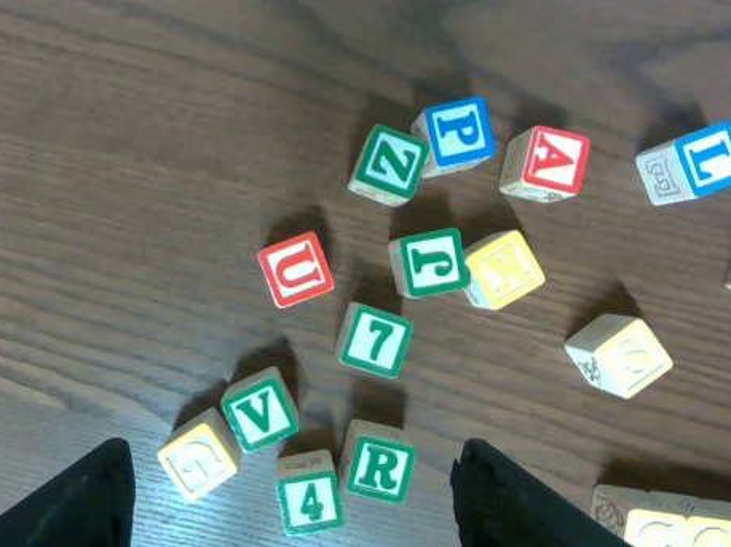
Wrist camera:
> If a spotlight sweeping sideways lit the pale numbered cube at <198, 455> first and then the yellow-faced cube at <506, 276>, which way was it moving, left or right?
right
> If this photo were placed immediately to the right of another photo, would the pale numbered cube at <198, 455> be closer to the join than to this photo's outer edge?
yes
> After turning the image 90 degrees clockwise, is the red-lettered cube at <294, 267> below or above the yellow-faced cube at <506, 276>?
above
